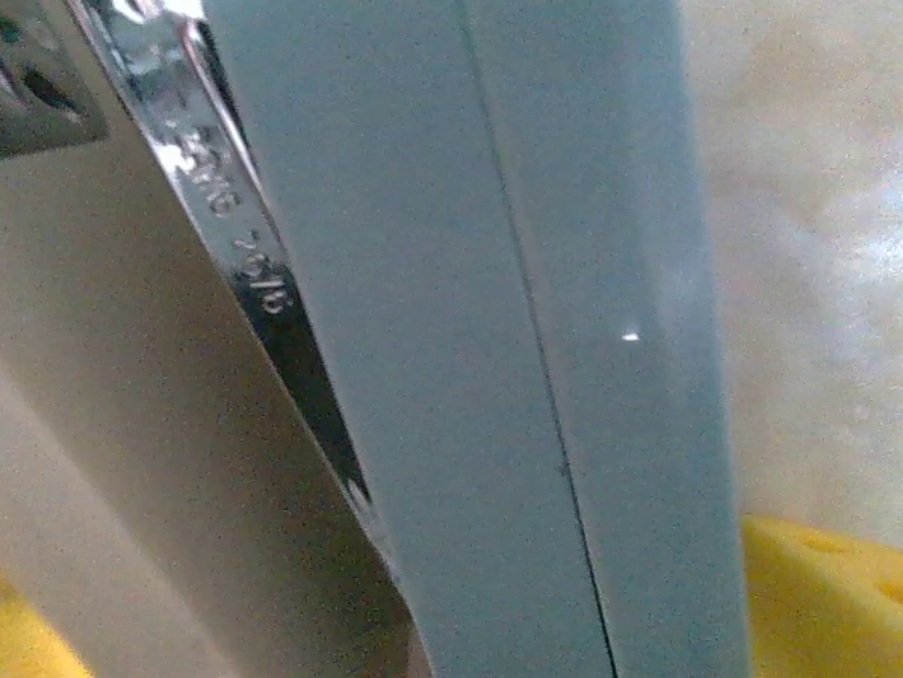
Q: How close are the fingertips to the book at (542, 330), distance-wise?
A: 60 mm
